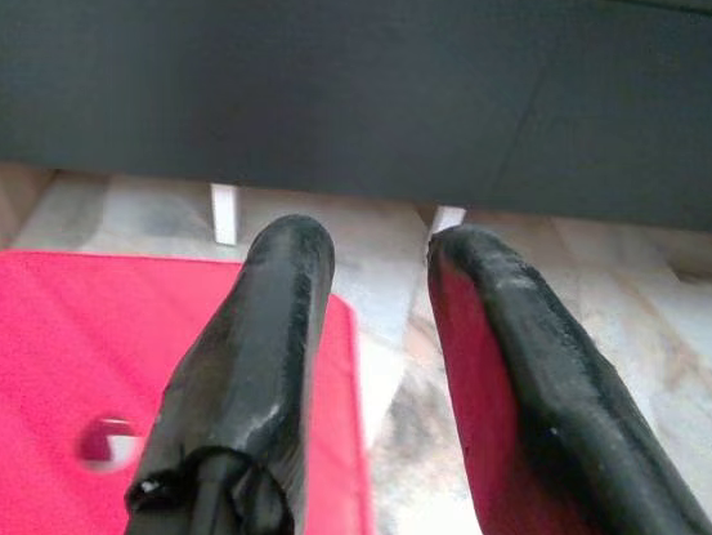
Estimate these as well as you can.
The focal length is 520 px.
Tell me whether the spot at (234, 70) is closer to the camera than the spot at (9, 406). nope
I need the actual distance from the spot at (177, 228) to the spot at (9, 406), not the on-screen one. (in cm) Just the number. 74.0
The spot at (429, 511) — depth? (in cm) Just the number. 66.9
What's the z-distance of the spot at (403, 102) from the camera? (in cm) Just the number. 62.6
